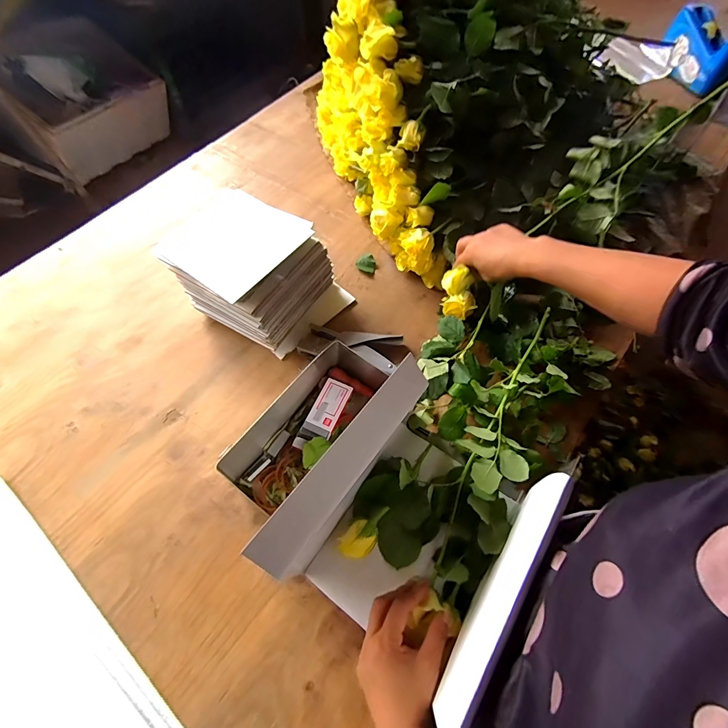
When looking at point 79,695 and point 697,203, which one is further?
point 697,203

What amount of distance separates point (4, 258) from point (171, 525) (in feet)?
6.138

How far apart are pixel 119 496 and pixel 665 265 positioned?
65.1 cm

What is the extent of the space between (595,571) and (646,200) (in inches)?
29.94

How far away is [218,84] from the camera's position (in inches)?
80.91

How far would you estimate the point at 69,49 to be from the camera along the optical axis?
1560mm

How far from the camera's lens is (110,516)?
460 mm

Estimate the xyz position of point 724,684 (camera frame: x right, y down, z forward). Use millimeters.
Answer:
(146, 130, 154)

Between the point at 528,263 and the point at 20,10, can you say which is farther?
the point at 20,10

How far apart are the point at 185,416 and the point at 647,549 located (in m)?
0.515

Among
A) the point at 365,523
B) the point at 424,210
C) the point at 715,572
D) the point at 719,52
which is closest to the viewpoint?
the point at 715,572

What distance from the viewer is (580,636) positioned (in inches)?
8.31

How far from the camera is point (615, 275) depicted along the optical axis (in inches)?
14.99

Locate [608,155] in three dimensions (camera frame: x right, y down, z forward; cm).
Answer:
(31.1, -26.6, 48.2)

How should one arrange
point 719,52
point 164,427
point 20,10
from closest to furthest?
point 164,427
point 719,52
point 20,10

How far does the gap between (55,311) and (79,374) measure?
14.8 cm

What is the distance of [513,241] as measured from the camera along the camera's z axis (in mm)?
467

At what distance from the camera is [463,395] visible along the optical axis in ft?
1.545

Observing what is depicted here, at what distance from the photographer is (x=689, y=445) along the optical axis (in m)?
1.289

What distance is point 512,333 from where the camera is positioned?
1.824 ft

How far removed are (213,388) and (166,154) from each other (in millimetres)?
2078

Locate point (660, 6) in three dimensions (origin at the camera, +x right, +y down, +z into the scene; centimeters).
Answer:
(92.9, -111.9, 118.6)

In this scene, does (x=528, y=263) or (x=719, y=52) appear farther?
(x=719, y=52)
